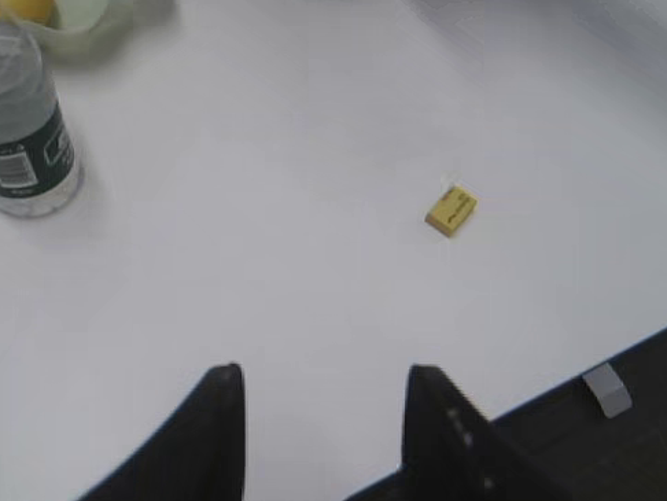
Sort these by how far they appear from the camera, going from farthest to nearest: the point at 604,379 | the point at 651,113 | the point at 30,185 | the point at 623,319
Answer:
the point at 604,379 → the point at 651,113 → the point at 623,319 → the point at 30,185

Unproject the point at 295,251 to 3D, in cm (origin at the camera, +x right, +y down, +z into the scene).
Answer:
(-2.5, 0.1, 44.6)

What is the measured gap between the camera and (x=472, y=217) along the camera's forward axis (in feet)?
1.570

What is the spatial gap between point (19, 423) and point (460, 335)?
26.2 centimetres

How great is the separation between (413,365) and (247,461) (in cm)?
10.9

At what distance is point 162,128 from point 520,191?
0.264 metres

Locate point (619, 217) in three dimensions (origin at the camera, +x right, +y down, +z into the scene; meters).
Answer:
(0.204, -0.024, 0.493)

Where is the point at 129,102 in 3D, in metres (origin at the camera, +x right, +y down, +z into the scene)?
(-0.151, -0.110, 0.495)

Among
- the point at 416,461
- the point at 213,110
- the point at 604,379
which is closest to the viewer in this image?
the point at 416,461

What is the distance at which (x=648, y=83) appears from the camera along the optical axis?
1.871 ft

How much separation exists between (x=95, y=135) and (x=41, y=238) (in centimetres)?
8.9

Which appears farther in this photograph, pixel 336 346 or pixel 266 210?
pixel 266 210

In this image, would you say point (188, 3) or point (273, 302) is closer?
point (273, 302)

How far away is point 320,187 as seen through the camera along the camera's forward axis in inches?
18.73

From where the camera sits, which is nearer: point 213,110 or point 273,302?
point 273,302

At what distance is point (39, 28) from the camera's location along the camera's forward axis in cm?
44.3

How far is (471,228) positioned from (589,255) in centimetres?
8.2

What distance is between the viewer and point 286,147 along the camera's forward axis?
0.491 m

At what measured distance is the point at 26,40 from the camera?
14.01 inches

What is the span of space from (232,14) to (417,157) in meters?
0.201

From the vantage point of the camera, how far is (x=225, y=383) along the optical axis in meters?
0.109

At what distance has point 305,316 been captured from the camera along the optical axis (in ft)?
1.388

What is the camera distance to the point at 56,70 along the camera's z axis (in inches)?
19.74
